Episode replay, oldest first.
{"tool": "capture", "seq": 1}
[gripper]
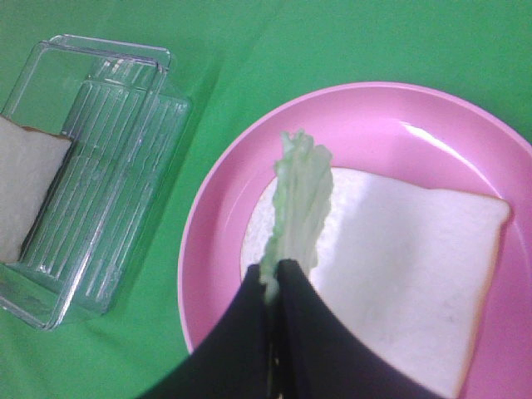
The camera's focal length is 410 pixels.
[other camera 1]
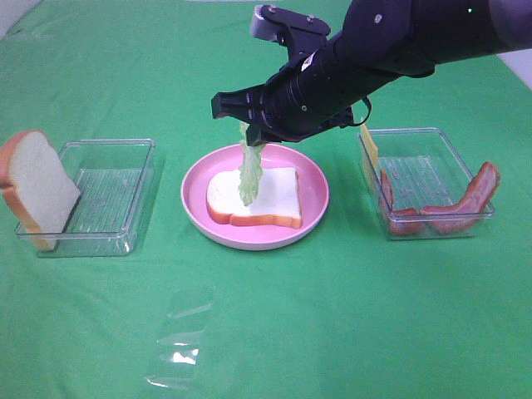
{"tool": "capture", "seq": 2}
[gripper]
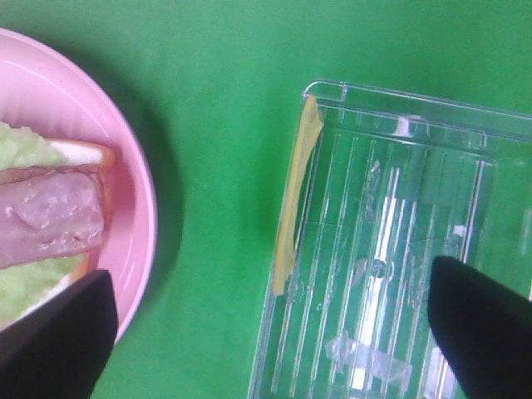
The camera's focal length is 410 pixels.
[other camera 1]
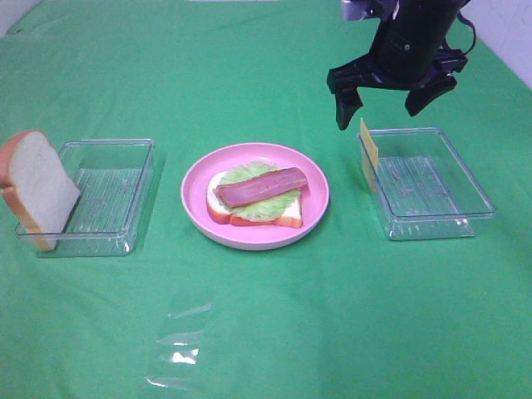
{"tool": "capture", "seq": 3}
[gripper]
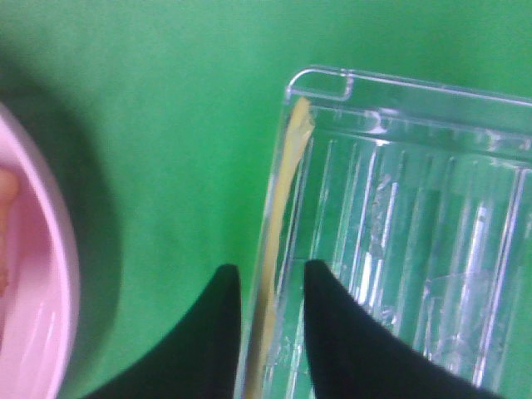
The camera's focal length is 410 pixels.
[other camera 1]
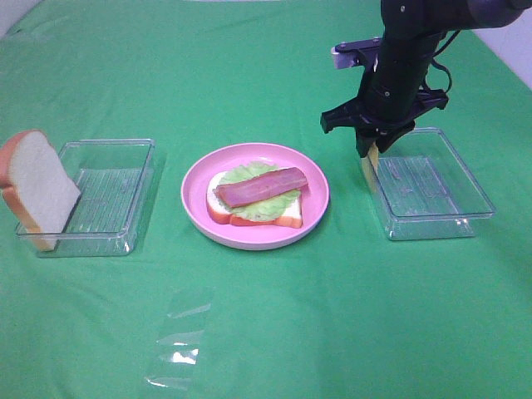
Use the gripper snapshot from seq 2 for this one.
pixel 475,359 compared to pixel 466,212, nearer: Pixel 475,359.
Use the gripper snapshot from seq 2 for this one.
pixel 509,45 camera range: 10.1in.
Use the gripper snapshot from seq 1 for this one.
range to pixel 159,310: 11.2in.
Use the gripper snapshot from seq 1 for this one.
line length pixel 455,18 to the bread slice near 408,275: 6.8in.
